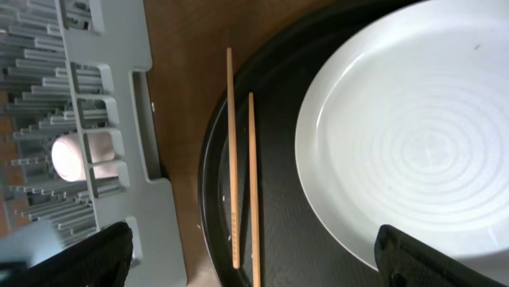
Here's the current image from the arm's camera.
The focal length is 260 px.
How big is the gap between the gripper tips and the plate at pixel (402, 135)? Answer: 148 mm
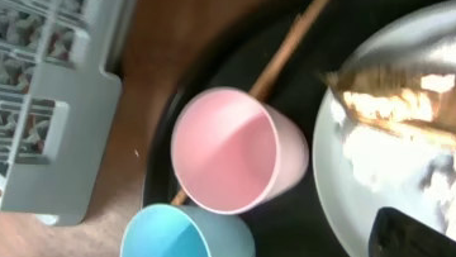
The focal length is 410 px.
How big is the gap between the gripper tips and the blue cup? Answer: 245 mm
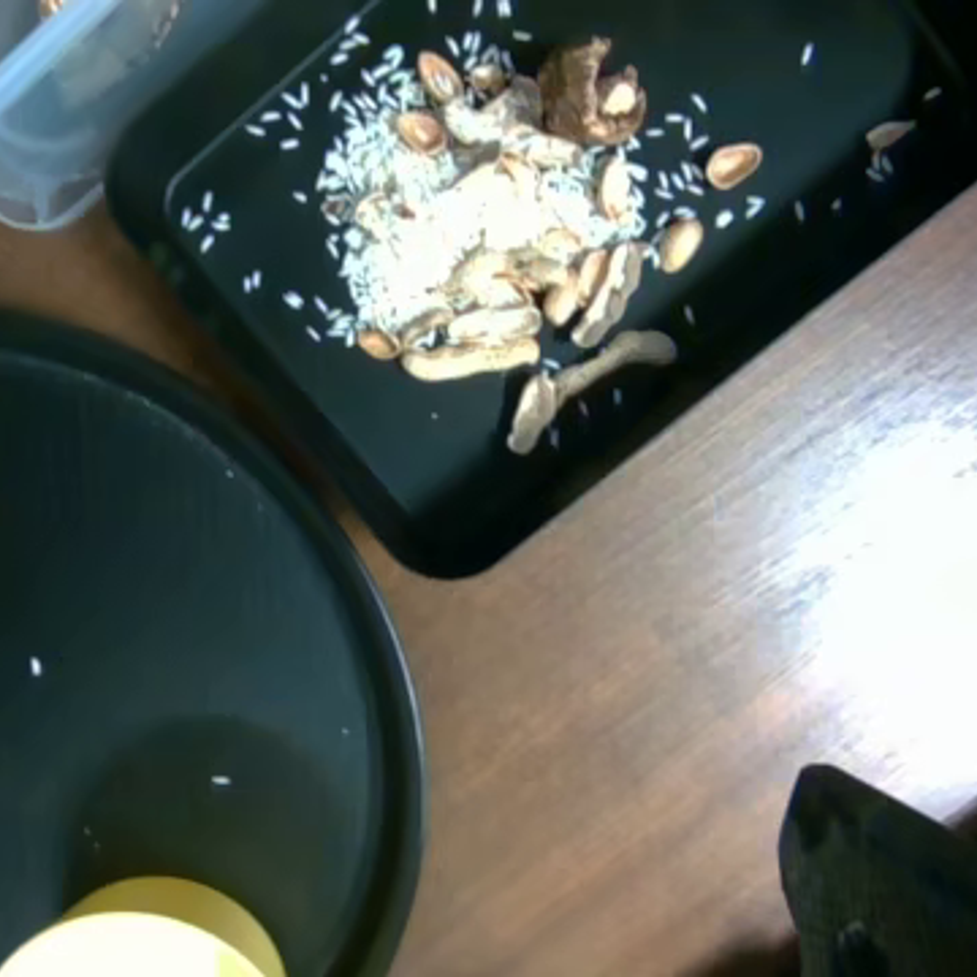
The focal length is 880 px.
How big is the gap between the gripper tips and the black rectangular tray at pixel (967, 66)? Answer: 343 mm
